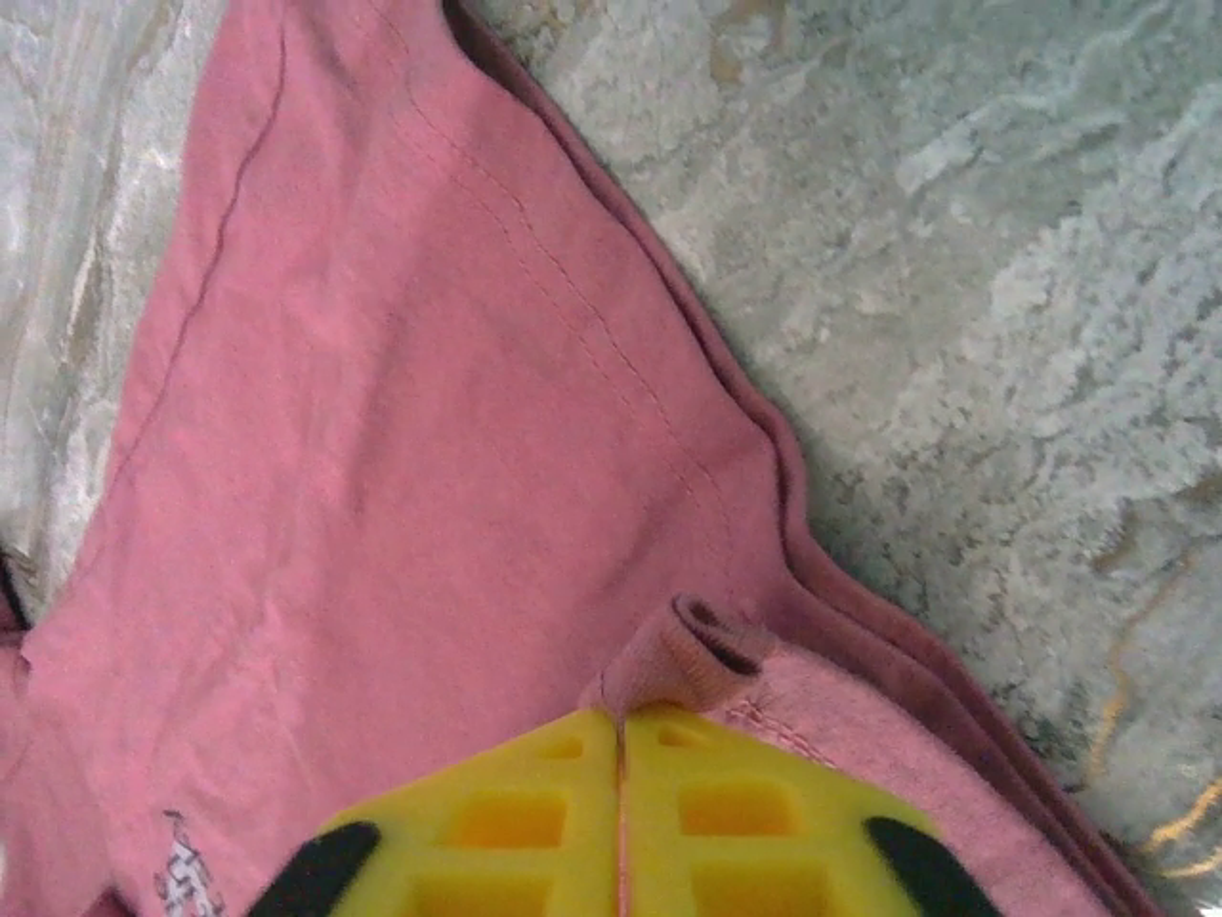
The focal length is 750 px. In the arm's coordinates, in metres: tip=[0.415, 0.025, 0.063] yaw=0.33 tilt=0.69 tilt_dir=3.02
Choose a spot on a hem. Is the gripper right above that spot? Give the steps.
Hem: at (701, 654)
Spot straight below the gripper: (761, 639)
Error right in the picture ≈ 0.011 m (as if seen from straight overhead; perspective puts the point's pixel left of the landing spot)
Error up in the picture ≈ 0.014 m (as if seen from straight overhead; perspective puts the point's pixel below the landing spot)
Picture right, in the arm's axes = (cos(yaw), sin(yaw)) = (cos(0.33), sin(0.33)) = (0.946, 0.324)
Picture up, in the arm's axes = (-sin(yaw), cos(yaw)) = (-0.324, 0.946)
Move = error right · picture right + error up · picture up = 0.011 · (0.946, 0.324) + 0.014 · (-0.324, 0.946) = (0.006, 0.017) m
Target = tip + move = (0.415, 0.025) + (0.006, 0.017) = (0.421, 0.042) m
Length of the move = √(0.006² + 0.017²) = 0.018 m
Lined up (within 0.02 m)? 0.018 < 0.02, so yes
